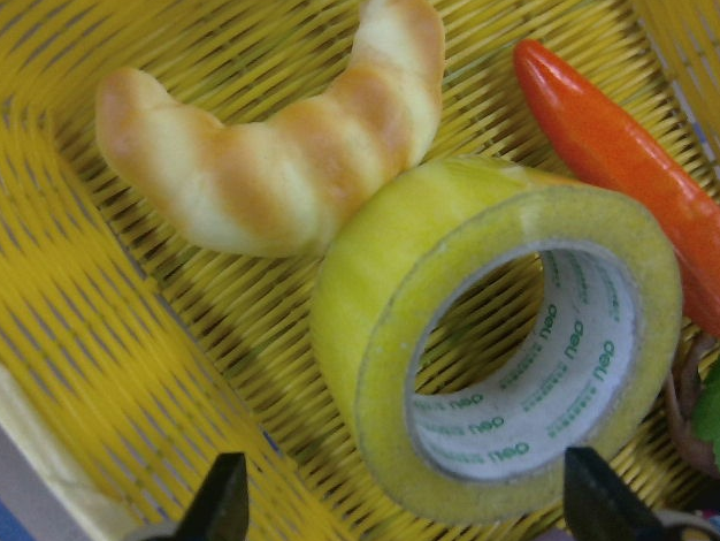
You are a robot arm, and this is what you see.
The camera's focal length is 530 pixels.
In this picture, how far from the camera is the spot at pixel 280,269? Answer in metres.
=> Roughly 0.203 m from the viewpoint.
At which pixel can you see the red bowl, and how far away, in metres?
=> I can't find the red bowl in this picture.
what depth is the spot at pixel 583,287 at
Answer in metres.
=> Maybe 0.188 m.
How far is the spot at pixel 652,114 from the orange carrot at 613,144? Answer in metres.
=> I get 0.042 m.
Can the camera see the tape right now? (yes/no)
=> yes
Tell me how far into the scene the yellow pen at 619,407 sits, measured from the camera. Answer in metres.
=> I don't see the yellow pen anywhere in the frame.
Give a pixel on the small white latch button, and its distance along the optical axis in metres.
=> No small white latch button in view, so I can't say.
